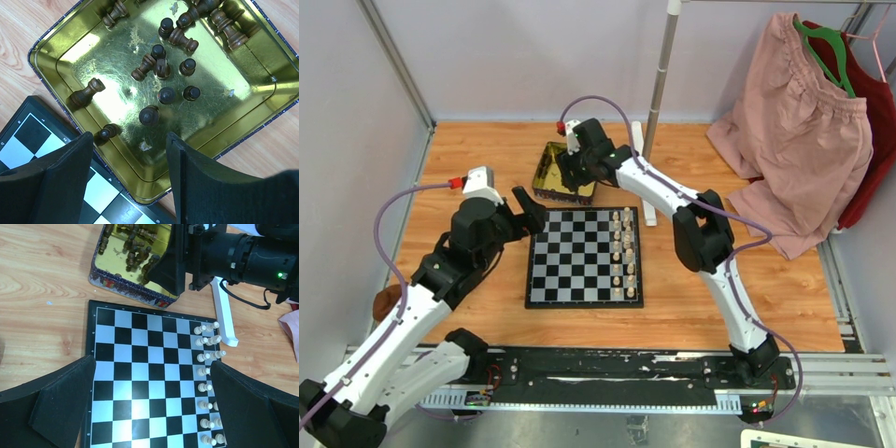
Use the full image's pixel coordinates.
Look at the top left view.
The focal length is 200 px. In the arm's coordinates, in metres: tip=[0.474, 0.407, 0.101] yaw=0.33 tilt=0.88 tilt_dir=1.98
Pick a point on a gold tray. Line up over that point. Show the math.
Gold tray: pixel (104, 56)
Where the gripper would land: (138, 129)
Offset right in the image ~ -0.036 m
Offset up in the image ~ 0.080 m
Image right, in the arm's axes = (cos(yaw), sin(yaw)) = (cos(0.33), sin(0.33)) = (0.946, 0.324)
Image up, in the arm's axes = (-sin(yaw), cos(yaw)) = (-0.324, 0.946)
Move = offset right * image right + offset up * image up = -0.036 * (0.946, 0.324) + 0.080 * (-0.324, 0.946) = (-0.060, 0.064) m
New position = tip + move = (0.474, 0.407) + (-0.060, 0.064) = (0.414, 0.471) m
Distance to move = sqrt((-0.060)**2 + 0.064**2) = 0.088 m
Lined up before the move (within 0.02 m)? 0.088 >= 0.02, so no
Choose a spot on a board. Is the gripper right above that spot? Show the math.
Board: pixel (20, 144)
Where the gripper would land: (138, 129)
Offset right in the image ~ -0.127 m
Offset up in the image ~ -0.017 m
Image right, in the arm's axes = (cos(yaw), sin(yaw)) = (cos(0.33), sin(0.33)) = (0.946, 0.324)
Image up, in the arm's axes = (-sin(yaw), cos(yaw)) = (-0.324, 0.946)
Move = offset right * image right + offset up * image up = -0.127 * (0.946, 0.324) + (-0.017) * (-0.324, 0.946) = (-0.115, -0.057) m
New position = tip + move = (0.474, 0.407) + (-0.115, -0.057) = (0.359, 0.350) m
Distance to move = sqrt((-0.115)**2 + (-0.057)**2) = 0.128 m
Lined up (within 0.02 m)? 0.128 >= 0.02, so no
